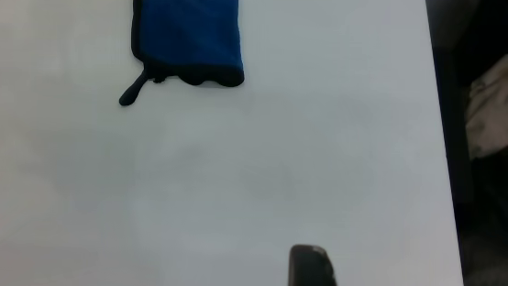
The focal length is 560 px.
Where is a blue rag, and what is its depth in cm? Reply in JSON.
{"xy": [184, 31], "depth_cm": 57.4}
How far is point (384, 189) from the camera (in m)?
0.516
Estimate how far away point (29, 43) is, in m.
0.571
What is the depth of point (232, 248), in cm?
48.7
